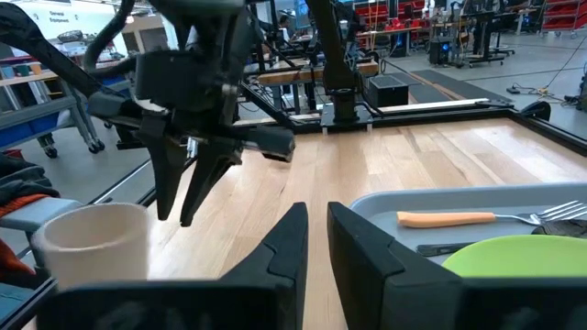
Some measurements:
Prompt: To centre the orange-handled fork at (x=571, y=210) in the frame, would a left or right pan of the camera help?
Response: right

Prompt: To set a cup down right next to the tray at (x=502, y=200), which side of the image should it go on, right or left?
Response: right

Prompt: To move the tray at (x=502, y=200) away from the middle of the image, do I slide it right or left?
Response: right

